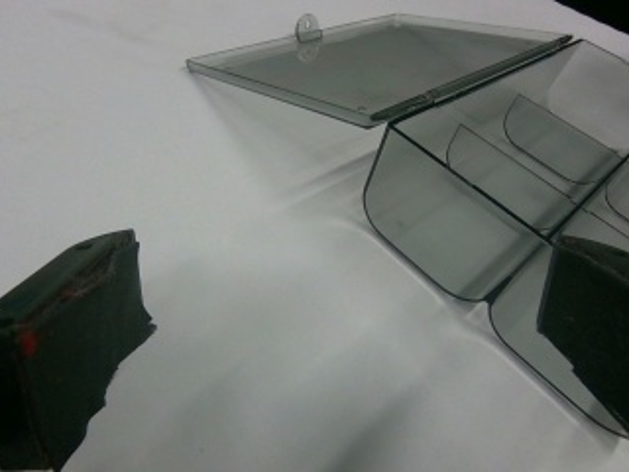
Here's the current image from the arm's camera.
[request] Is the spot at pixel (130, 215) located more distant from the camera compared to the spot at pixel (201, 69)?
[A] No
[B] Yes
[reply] [A]
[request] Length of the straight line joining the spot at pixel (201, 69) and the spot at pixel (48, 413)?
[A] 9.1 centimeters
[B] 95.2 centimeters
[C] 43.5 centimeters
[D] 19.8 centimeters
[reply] [D]
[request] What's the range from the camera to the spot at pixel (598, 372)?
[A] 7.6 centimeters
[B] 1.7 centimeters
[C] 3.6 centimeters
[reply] [A]
